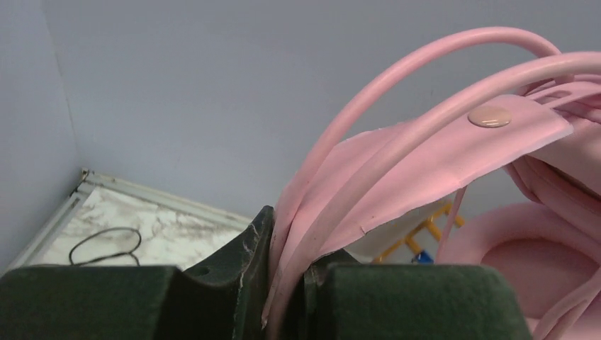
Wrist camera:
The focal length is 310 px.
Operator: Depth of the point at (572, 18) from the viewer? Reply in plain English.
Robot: Looks like 37.9 cm.
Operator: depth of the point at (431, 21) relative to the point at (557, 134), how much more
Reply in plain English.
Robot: Around 31.3 cm deeper.
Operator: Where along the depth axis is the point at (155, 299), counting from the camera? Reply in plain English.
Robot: I'd say 3.2 cm.
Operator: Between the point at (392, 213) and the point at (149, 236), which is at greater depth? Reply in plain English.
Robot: The point at (149, 236) is further.
